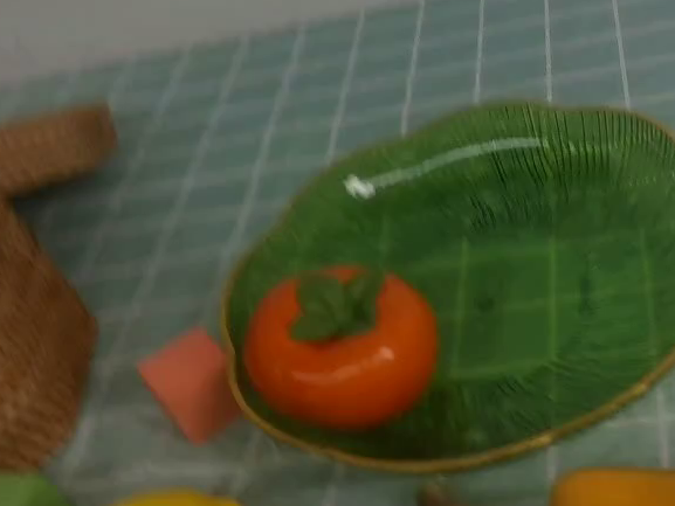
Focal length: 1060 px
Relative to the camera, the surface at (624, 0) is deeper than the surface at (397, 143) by 10.0 centimeters.
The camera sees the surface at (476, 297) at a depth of 53.1 centimeters.
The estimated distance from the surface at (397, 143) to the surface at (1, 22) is 41.7 centimeters.
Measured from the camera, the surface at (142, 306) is 61.9 centimeters away.
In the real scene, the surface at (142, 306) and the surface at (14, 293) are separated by 9.4 centimeters, point to point.
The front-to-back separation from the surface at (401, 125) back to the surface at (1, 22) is 19.5 centimeters.
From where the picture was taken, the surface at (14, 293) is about 53.6 centimeters away.
